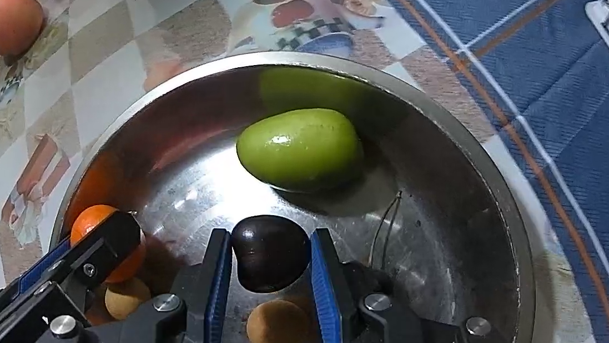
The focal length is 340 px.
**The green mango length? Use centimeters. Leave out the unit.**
5.4

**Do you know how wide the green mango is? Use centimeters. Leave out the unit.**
3.7

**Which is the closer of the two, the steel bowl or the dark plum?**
dark plum

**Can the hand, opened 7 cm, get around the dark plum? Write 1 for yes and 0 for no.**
1

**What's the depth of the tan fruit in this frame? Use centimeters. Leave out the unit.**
12.9

